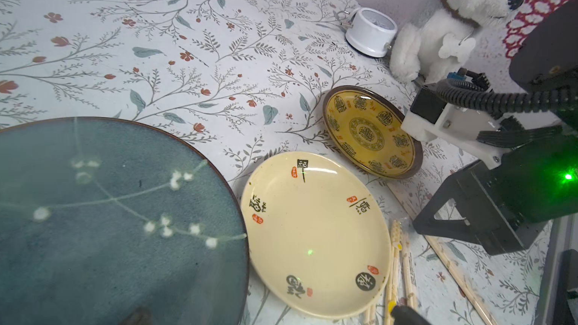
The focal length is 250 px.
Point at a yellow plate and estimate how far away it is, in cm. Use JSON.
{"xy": [318, 237], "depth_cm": 23.5}
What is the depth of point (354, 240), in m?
0.244
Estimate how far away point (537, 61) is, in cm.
15.9
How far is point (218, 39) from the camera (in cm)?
35.0
